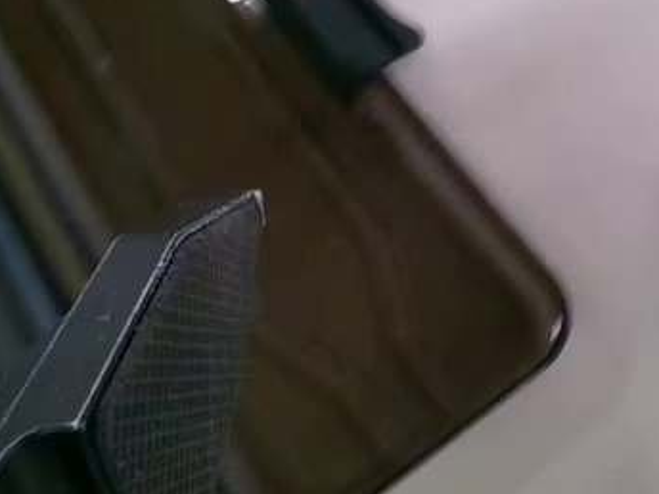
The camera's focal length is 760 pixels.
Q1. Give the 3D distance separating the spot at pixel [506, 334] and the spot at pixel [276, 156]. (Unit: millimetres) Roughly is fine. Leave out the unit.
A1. 68

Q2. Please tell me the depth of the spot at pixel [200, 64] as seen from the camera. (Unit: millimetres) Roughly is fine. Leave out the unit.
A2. 192

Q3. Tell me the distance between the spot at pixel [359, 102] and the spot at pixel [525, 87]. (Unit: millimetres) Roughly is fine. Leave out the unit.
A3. 43

